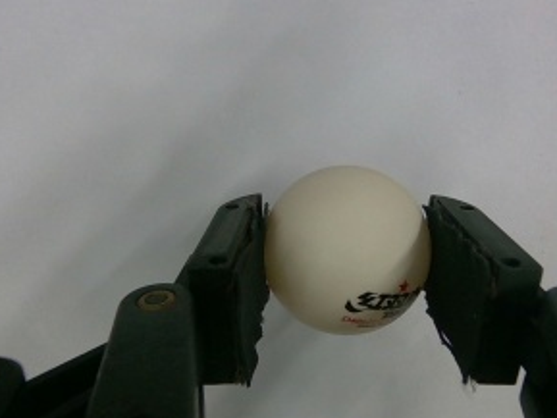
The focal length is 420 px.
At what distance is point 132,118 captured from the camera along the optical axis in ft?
0.541

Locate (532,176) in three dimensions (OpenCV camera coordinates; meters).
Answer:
(0.096, -0.012, 0.152)

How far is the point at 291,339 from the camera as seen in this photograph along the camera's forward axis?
15.2cm

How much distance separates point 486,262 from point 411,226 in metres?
0.020

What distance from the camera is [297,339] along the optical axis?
0.497 ft

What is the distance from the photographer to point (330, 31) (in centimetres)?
16.3

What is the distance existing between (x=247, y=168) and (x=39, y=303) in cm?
9.2

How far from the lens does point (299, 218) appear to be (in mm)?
81

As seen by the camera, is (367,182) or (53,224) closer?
(367,182)

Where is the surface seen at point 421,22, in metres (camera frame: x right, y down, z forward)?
(0.056, -0.073, 0.161)

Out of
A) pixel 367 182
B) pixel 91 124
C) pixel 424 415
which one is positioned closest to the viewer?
pixel 367 182

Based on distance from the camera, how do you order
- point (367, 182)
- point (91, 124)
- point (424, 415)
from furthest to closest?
point (91, 124)
point (424, 415)
point (367, 182)

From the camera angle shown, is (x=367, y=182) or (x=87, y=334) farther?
(x=87, y=334)

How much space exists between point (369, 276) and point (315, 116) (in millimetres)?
97

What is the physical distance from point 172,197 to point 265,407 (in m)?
0.084

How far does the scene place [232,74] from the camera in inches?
6.46

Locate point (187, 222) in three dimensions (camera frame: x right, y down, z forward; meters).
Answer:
(-0.034, 0.005, 0.159)

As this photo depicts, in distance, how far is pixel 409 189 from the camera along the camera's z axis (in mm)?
155

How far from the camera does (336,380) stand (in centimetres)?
14.9

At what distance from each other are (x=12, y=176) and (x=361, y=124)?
0.441 feet

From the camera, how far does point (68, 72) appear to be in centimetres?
16.9

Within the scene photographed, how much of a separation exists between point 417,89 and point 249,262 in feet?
0.381

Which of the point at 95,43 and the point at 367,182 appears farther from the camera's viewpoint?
the point at 95,43
